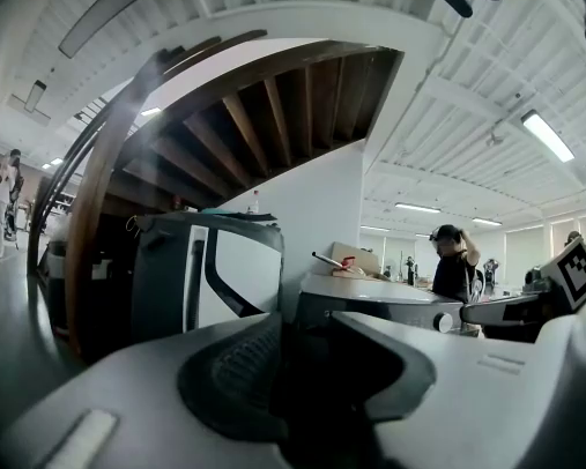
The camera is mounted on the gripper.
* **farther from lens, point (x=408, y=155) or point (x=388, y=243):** Point (x=388, y=243)
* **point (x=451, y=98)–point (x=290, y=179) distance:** 191 centimetres
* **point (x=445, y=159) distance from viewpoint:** 214 centimetres
